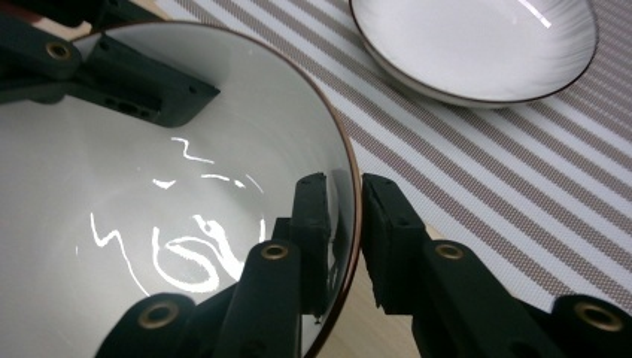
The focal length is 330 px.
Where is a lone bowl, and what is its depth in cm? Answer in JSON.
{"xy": [477, 44], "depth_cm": 25.8}
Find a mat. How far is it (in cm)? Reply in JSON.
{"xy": [522, 187], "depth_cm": 21.7}
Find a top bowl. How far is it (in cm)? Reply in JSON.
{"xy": [149, 187], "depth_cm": 14.3}
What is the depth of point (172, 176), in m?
0.145
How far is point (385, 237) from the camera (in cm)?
7.4
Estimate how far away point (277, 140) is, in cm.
12.1
